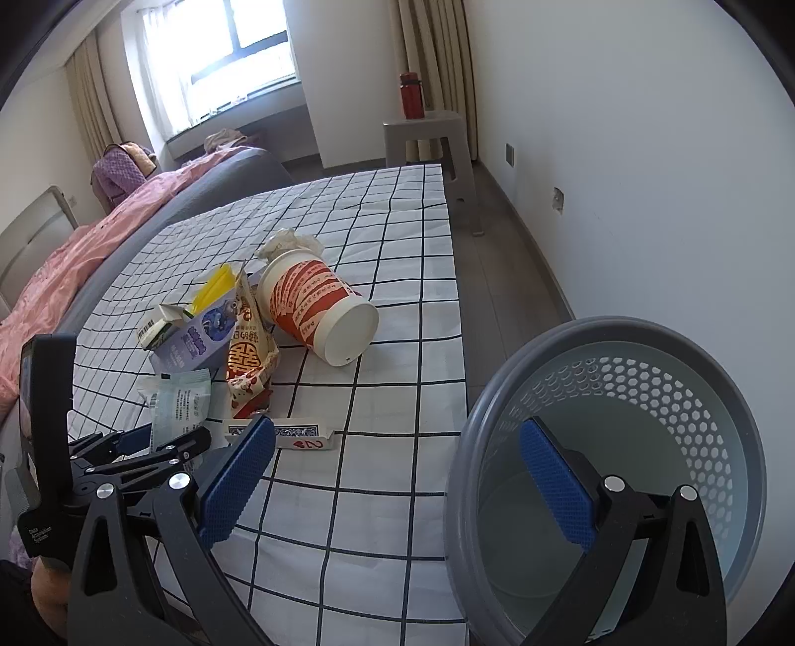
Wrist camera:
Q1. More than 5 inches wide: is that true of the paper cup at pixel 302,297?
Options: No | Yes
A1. No

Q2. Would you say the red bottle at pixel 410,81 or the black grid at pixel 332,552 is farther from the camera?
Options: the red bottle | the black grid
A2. the red bottle

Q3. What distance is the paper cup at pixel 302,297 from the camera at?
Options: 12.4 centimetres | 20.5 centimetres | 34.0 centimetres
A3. 20.5 centimetres

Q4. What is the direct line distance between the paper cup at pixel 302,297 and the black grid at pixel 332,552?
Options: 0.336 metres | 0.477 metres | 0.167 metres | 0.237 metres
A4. 0.167 metres

